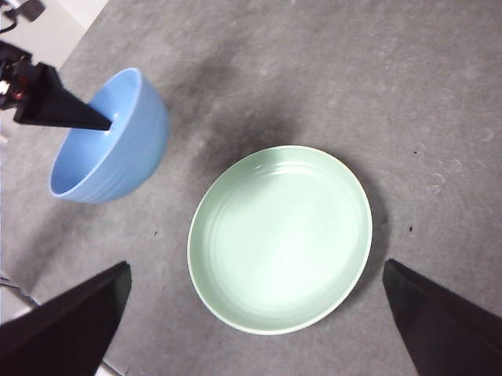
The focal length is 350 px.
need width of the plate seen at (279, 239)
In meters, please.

about 0.194 meters

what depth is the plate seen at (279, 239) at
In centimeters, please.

about 37.3 centimeters

